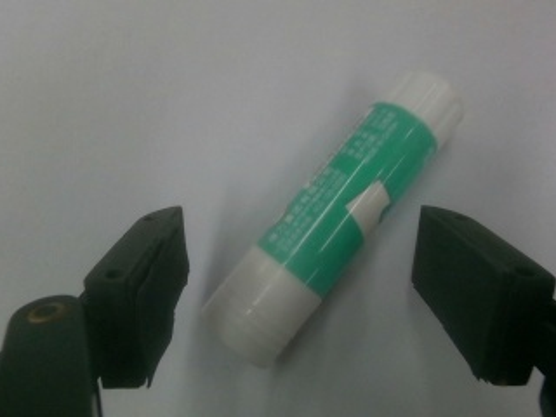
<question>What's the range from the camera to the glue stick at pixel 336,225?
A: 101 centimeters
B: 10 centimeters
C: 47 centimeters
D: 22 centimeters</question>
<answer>B</answer>
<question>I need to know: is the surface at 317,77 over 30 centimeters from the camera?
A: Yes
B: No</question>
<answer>B</answer>
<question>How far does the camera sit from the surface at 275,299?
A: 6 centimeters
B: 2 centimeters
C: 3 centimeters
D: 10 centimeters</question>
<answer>D</answer>
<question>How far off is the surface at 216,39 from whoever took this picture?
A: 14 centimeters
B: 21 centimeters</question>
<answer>A</answer>
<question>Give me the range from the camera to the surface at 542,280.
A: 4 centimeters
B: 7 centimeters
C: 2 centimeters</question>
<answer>B</answer>
